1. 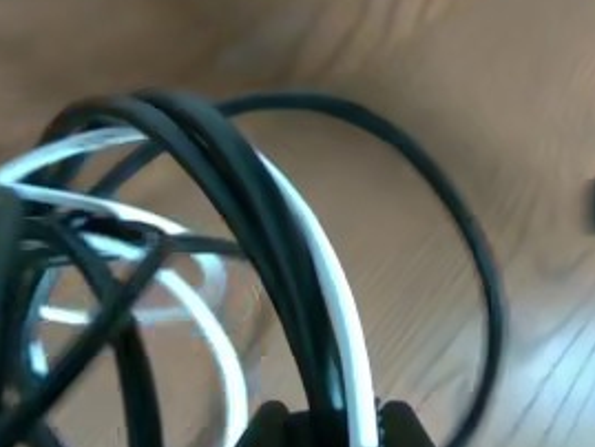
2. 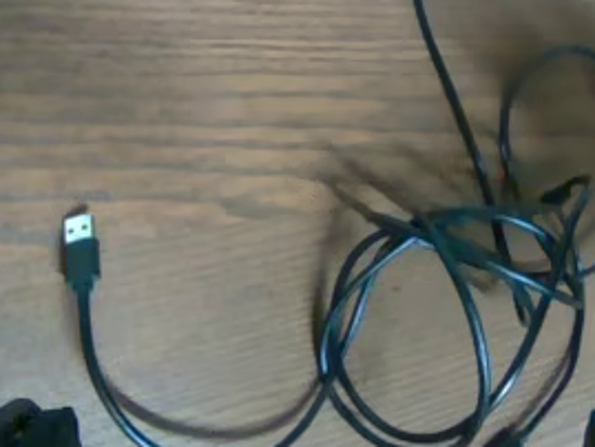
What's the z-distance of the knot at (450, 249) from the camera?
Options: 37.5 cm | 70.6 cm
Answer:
37.5 cm
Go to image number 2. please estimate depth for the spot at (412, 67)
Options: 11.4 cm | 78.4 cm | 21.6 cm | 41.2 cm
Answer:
41.2 cm
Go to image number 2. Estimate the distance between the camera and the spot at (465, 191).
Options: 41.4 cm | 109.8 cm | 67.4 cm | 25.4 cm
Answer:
41.4 cm
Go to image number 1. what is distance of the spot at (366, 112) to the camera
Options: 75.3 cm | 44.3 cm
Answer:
44.3 cm
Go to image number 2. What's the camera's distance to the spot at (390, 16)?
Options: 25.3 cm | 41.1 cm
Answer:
41.1 cm
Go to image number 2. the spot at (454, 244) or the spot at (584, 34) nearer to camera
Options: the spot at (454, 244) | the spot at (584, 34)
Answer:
the spot at (454, 244)
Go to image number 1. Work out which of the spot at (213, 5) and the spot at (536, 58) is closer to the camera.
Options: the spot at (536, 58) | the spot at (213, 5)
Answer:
the spot at (213, 5)
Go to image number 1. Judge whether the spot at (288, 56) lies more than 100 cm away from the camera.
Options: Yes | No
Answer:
No
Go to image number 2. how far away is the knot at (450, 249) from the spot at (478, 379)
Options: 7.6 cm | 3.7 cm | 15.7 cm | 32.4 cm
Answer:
7.6 cm
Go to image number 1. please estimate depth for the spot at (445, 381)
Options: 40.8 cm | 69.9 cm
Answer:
40.8 cm
